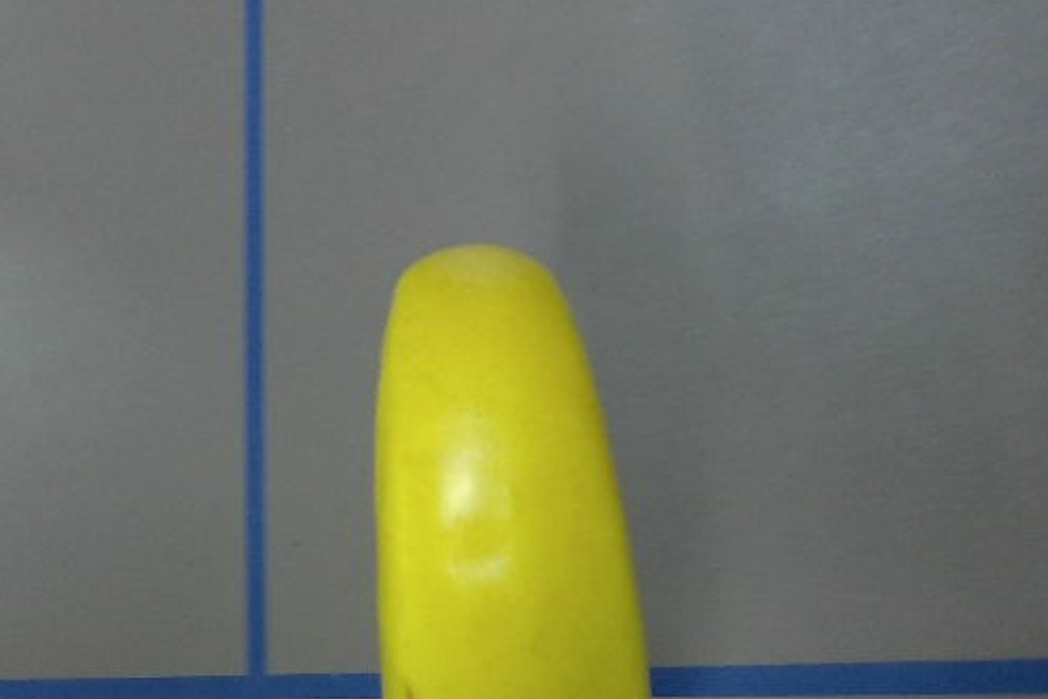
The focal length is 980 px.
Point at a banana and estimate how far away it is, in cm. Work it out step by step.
Position in the image: (517, 685)
Edges: (381, 629), (638, 611)
Size in the image = sqrt((638 - 381)^2 + (629 - 611)^2) = 258 px
Real size ≈ 3.9 cm
Depth = focal length * real size / size in the image = 980 * 3.9 / 258 = 14.8 cm
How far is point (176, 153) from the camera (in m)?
0.46
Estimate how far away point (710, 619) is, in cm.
32.7
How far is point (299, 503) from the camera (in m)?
0.40
